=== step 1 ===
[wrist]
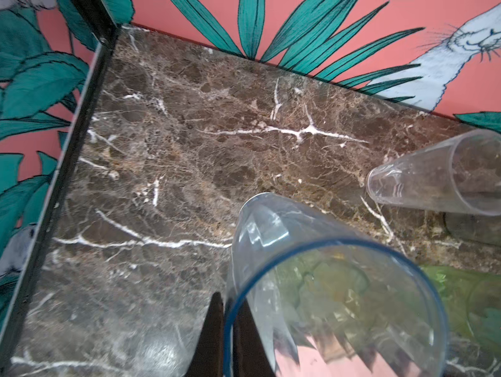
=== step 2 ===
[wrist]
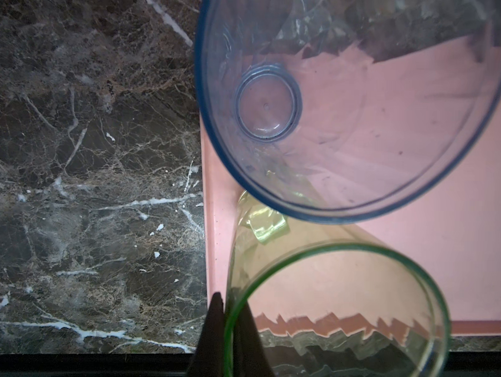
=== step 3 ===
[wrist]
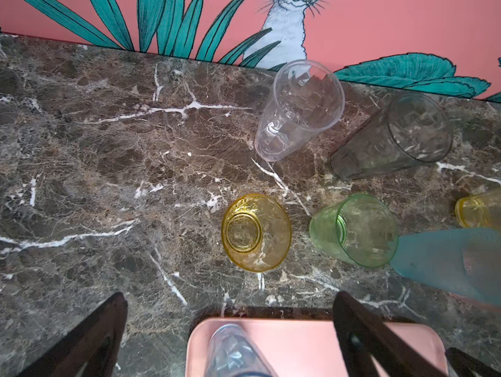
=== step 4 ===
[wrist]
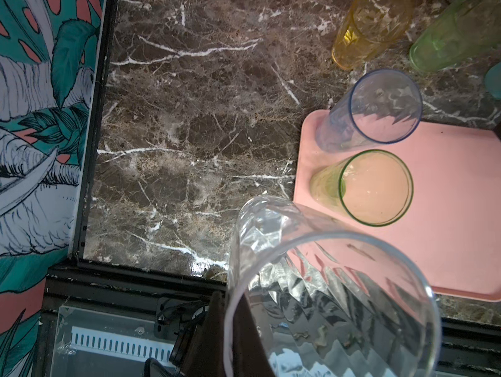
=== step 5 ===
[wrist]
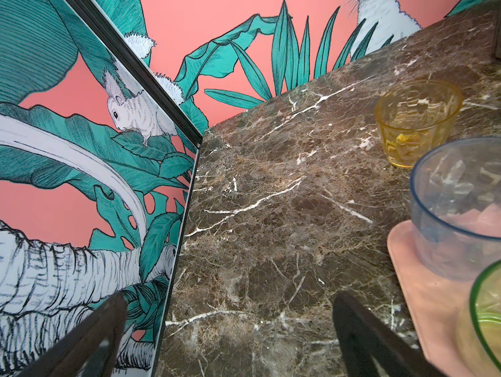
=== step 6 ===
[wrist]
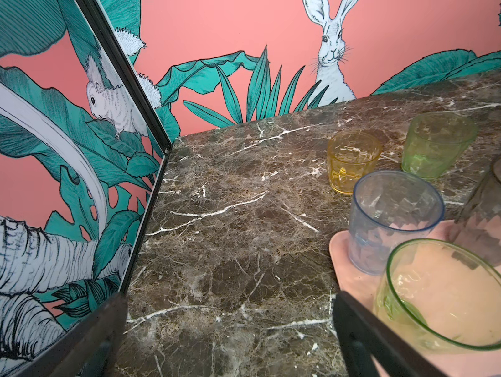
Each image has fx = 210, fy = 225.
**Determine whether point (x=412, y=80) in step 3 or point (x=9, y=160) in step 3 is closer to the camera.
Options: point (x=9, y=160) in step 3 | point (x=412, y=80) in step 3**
point (x=9, y=160) in step 3

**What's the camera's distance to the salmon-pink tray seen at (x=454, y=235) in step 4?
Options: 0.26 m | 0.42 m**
0.42 m

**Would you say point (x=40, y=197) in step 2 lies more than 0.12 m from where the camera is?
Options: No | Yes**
Yes

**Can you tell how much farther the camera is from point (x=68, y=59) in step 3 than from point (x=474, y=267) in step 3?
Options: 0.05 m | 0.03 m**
0.05 m

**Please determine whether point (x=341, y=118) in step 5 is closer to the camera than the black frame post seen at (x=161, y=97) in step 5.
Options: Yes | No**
Yes

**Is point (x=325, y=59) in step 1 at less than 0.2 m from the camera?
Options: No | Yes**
No

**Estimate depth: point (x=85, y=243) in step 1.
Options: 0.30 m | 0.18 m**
0.30 m

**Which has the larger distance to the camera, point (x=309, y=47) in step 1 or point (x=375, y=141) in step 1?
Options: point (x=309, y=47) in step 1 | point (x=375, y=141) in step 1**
point (x=375, y=141) in step 1

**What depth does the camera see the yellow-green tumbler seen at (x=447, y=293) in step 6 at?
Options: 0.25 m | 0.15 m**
0.25 m

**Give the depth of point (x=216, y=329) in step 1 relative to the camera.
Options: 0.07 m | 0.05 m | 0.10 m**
0.07 m

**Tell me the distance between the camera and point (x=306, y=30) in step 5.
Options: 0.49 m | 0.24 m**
0.49 m

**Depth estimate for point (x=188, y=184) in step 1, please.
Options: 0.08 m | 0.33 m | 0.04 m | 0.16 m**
0.33 m

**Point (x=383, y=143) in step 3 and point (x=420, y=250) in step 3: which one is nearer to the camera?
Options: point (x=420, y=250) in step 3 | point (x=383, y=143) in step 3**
point (x=383, y=143) in step 3

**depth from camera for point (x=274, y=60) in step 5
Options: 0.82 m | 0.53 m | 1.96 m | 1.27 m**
0.53 m

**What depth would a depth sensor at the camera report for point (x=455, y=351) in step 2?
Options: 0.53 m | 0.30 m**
0.30 m

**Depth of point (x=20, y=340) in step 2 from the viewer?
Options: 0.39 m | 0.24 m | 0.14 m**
0.24 m

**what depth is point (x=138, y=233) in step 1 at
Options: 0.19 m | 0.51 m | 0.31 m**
0.31 m

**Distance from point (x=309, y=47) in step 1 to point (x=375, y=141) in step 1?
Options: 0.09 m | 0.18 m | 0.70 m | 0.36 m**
0.18 m

